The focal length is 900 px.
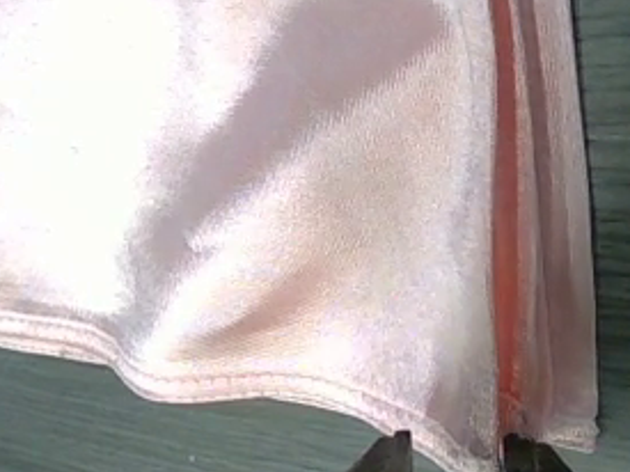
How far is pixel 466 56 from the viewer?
129 mm

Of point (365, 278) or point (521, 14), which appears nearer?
point (521, 14)

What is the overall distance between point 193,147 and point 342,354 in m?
0.047

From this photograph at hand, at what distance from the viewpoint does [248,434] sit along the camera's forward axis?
0.215m

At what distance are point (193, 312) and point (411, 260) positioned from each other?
6.1 cm

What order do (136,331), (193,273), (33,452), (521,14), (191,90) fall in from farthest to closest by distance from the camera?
(33,452), (136,331), (193,273), (191,90), (521,14)

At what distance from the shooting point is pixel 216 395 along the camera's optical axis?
0.668 feet

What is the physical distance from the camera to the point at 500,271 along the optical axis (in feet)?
0.455

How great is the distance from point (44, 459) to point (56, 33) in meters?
0.155

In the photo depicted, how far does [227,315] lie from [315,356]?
0.021 m

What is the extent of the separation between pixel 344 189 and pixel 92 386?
125 millimetres

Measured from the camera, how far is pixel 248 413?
0.691ft

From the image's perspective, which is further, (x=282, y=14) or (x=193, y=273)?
(x=193, y=273)

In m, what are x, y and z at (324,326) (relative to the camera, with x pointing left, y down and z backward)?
(-0.002, 0.017, -0.173)

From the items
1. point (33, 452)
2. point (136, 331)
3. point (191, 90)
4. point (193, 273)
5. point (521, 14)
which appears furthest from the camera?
point (33, 452)

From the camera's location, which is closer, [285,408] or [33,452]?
[285,408]

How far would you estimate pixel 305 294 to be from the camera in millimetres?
172

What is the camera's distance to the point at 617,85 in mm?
120

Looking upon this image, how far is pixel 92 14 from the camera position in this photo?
17.9 cm

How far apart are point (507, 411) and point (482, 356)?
0.011m

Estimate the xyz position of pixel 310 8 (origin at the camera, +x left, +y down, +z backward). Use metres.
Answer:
(0.000, -0.034, -0.144)

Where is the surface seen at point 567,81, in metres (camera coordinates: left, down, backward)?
(-0.035, -0.021, -0.123)

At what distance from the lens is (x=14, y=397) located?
28.3cm
